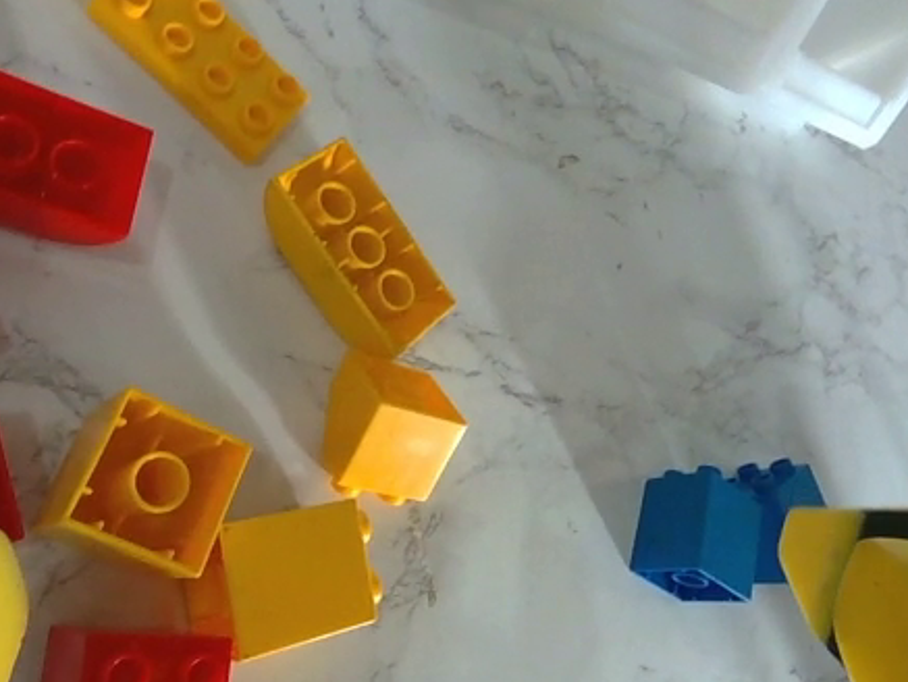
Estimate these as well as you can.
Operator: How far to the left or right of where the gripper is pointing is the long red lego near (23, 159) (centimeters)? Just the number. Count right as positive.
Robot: -10.0
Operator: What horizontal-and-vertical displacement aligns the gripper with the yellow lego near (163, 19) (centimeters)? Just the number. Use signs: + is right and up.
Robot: (-8.1, 3.2)
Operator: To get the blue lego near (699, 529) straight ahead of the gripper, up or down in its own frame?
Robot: down
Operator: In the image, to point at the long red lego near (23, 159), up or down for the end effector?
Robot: up
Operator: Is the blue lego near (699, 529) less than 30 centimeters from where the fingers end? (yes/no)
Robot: Yes.
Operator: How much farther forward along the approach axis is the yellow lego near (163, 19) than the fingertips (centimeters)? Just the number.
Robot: 18.4
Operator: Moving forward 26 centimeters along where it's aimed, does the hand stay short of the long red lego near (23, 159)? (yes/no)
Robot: No.
